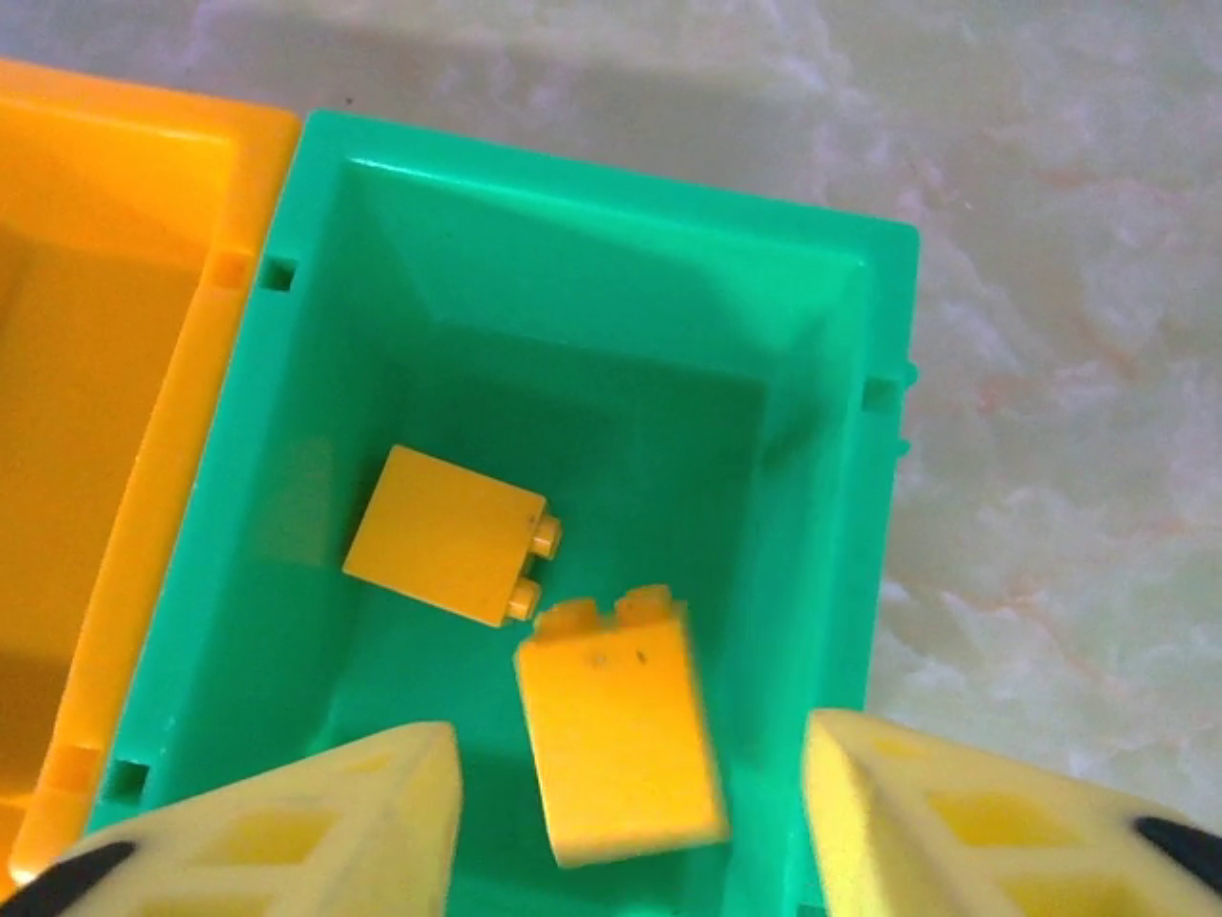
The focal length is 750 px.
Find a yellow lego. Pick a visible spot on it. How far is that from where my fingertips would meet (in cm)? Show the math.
Where the fingertips would meet: pixel (630, 751), depth ≈ 9.3 cm
Yellow lego: pixel (621, 736), depth ≈ 14.8 cm
Ahead = object depth - fingertip depth = 14.8 - 9.3 = 5.5 cm
Right of the fingertips ≈ -0.1 cm
Down from the fingertips ≈ 1.9 cm
Straight-line distance = sqrt(ahead^2 + right^2 + down^2) = sqrt(5.5^2 + (-0.1)^2 + 1.9^2) = 5.8 cm
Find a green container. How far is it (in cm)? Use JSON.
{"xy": [850, 478], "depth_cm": 13.0}
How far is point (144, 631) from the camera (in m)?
0.124
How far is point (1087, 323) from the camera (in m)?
0.219
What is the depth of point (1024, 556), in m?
0.206
